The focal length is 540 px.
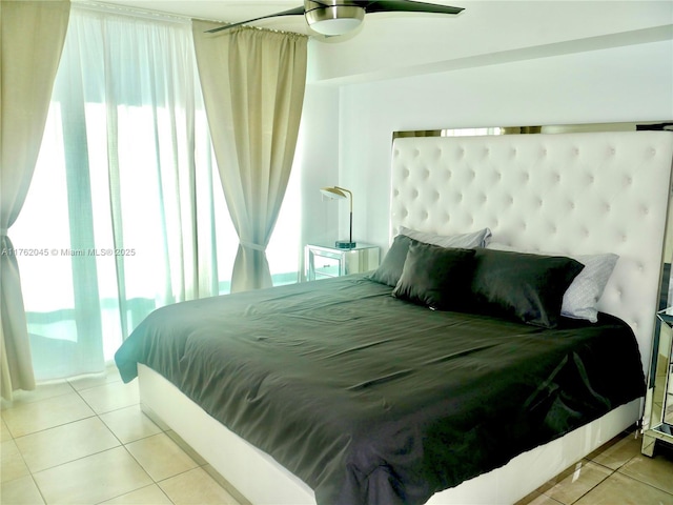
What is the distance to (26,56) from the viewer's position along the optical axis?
3158 mm

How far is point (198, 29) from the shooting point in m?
3.81

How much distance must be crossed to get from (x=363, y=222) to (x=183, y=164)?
1.60 meters

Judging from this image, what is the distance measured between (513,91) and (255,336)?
2231 millimetres

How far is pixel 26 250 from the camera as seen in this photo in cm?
343

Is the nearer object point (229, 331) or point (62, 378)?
point (229, 331)

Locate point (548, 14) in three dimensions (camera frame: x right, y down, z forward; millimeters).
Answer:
(1123, -1262, 2842)

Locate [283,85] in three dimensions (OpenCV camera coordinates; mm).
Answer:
(-424, -1329, 4277)

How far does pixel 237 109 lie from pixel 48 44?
1.32 m

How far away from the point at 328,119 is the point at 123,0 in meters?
1.91

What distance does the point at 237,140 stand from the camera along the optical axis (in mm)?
4105

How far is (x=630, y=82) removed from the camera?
2873 mm

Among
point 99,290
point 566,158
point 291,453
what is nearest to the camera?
point 291,453

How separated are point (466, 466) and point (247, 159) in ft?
9.66

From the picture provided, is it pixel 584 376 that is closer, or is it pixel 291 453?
pixel 291 453

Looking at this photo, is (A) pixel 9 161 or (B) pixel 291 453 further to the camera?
(A) pixel 9 161

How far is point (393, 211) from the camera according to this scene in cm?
423

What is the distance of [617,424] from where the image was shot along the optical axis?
110 inches

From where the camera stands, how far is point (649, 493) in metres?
2.39

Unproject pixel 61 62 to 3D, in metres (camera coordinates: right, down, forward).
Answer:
(-1.74, -1.20, 3.39)

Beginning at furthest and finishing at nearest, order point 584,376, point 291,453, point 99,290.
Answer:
1. point 99,290
2. point 584,376
3. point 291,453

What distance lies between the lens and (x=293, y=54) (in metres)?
4.25

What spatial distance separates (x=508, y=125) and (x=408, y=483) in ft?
8.12
